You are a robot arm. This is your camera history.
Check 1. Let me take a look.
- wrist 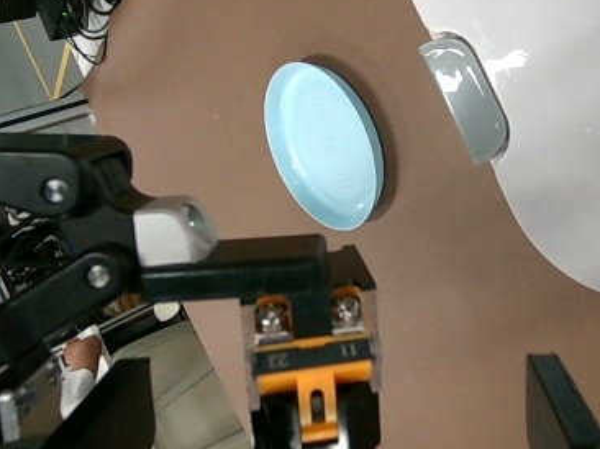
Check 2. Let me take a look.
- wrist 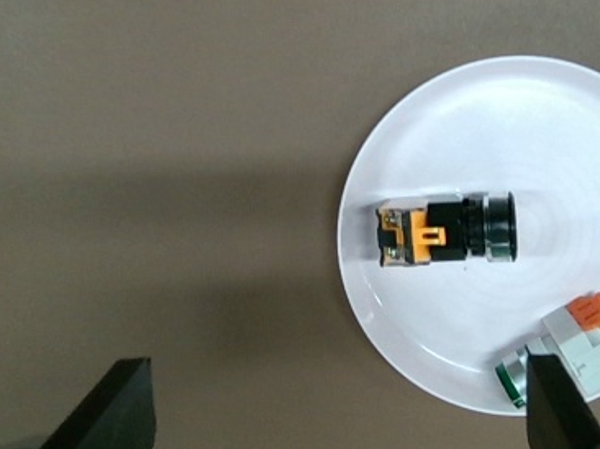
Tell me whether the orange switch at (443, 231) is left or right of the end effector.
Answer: right
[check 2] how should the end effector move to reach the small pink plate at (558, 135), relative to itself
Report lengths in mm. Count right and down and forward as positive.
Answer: [105, -41, 173]
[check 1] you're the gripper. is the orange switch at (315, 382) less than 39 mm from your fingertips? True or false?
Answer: False
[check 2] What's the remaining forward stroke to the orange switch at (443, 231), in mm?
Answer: 136
